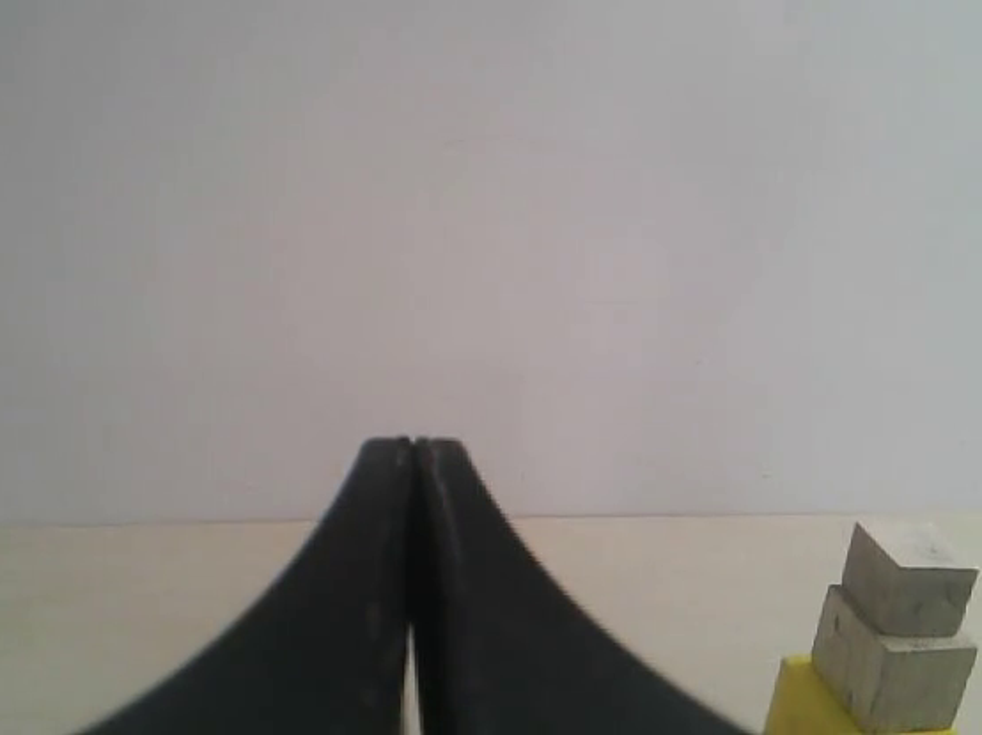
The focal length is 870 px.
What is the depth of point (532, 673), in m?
0.066
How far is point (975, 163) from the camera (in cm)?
79.4
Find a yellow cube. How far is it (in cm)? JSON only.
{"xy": [802, 709], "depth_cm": 46.1}
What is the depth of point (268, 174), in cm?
71.2
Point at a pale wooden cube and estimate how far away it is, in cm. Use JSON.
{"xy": [908, 585], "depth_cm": 41.9}
